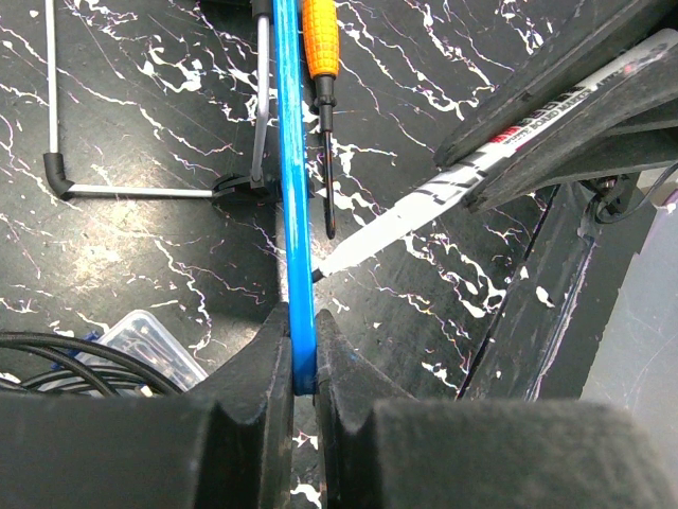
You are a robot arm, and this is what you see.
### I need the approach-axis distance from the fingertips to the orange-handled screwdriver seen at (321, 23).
About 0.266 meters, forward only.

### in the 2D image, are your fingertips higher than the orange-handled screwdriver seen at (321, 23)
No.

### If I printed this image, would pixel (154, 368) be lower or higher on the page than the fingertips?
Pixel (154, 368) is lower in the image.

